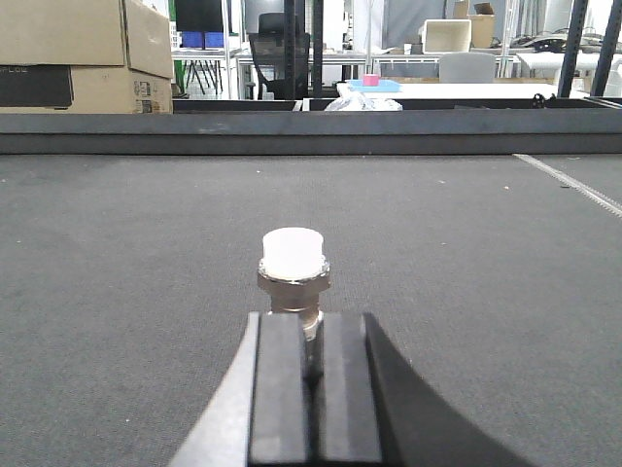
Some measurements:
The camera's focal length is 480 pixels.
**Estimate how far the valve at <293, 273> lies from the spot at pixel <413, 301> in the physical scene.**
About 19.8 cm apart.

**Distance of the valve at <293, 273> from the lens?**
27.2 cm or so.

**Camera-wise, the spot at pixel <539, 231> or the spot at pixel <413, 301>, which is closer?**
That would be the spot at pixel <413, 301>.

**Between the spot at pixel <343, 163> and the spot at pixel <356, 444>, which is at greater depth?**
It's the spot at pixel <343, 163>.

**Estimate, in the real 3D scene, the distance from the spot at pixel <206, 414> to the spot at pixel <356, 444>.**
The distance is about 2.5 cm.

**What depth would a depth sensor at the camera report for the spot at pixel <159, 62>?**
About 107.2 cm from the camera.

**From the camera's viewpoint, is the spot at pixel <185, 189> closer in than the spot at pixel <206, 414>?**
No

